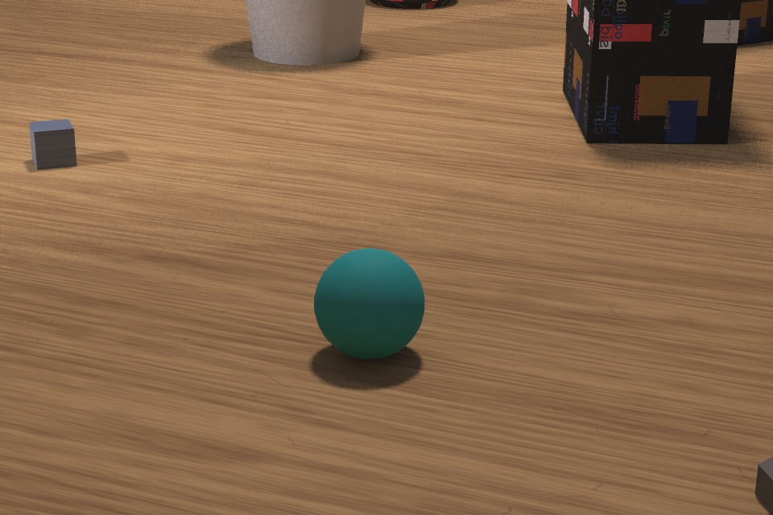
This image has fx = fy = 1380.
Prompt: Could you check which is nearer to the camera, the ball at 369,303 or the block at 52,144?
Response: Closer: the ball

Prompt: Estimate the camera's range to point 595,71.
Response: I'd estimate 61.3 centimetres.

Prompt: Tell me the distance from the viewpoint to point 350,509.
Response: Roughly 33.0 centimetres from the viewpoint.

